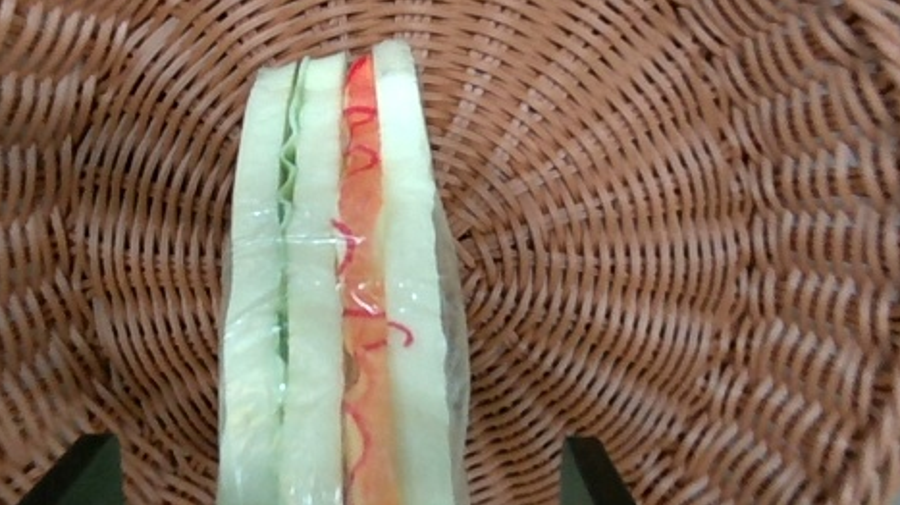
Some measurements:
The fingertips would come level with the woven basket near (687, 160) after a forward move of 7.5 cm.
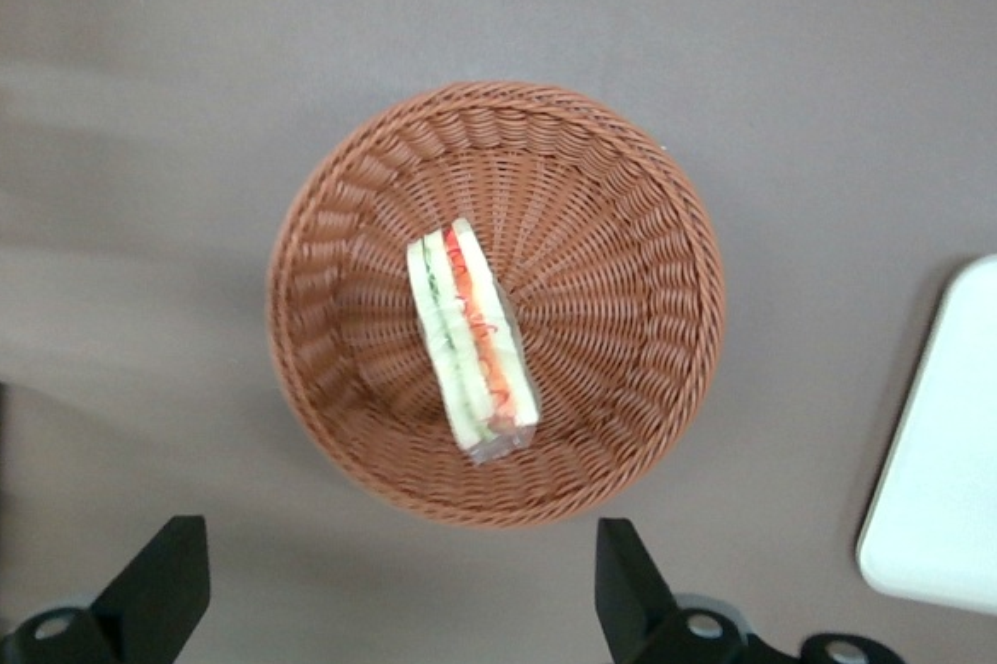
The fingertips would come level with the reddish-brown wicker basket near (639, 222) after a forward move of 29.4 cm.
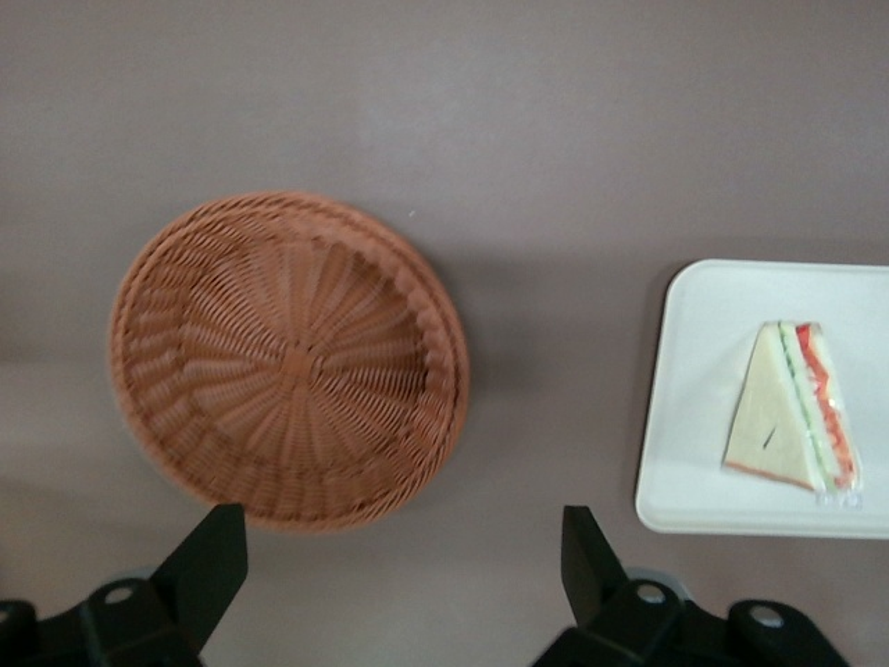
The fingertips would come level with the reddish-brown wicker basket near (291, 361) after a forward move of 31.7 cm.
